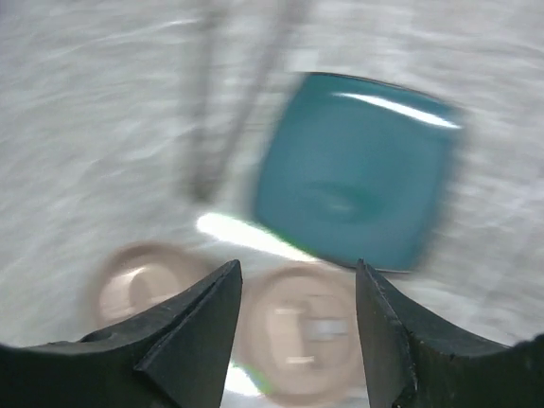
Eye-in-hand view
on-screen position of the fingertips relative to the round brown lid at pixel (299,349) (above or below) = above
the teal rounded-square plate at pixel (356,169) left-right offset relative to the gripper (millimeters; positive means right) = +49
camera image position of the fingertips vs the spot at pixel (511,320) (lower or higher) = higher
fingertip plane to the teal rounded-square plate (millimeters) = 195
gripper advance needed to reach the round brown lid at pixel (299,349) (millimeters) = 30
